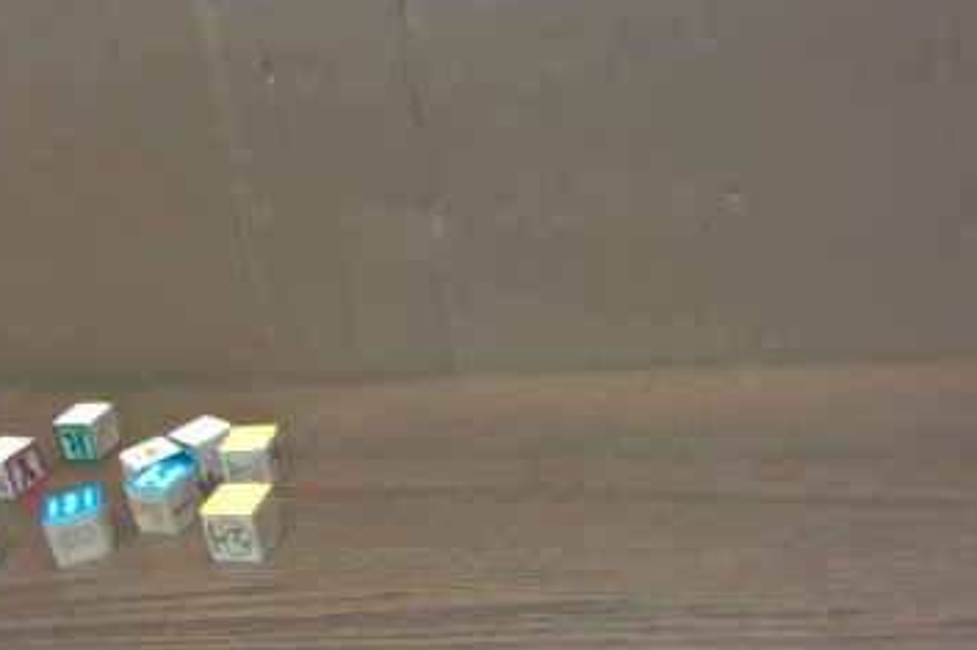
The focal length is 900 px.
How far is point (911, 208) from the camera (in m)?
0.542
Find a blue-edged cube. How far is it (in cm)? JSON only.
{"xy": [78, 524], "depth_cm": 49.1}
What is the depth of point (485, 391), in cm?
62.3
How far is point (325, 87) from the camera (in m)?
0.608
